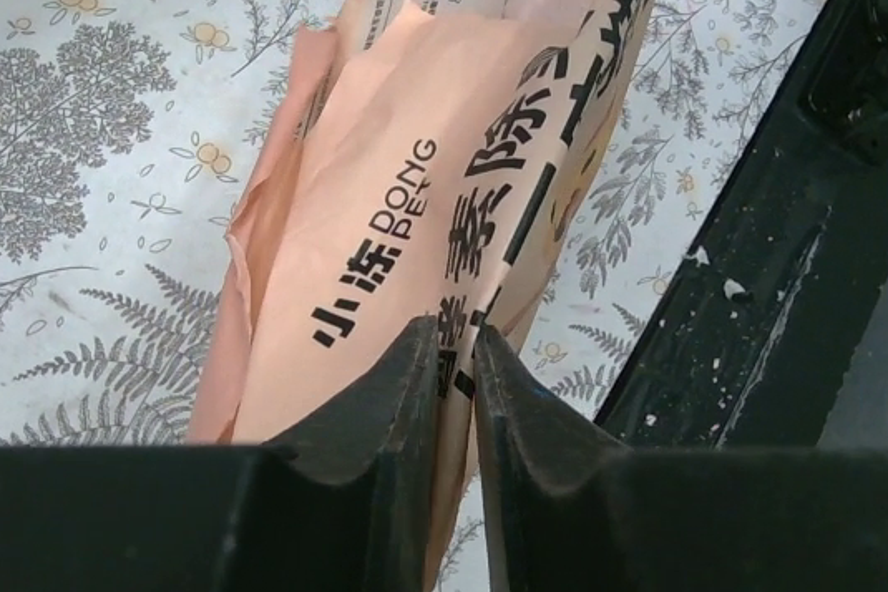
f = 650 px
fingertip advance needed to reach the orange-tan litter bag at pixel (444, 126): 6.1 centimetres
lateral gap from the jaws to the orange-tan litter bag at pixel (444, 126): 0.4 centimetres left
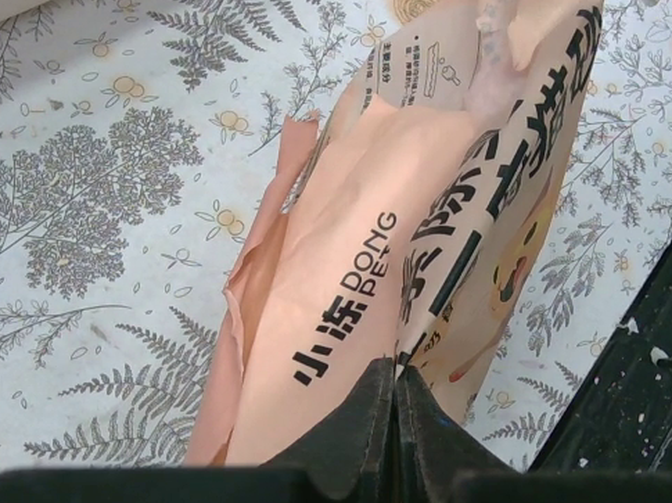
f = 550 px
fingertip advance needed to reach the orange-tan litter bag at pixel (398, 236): 5.5 centimetres
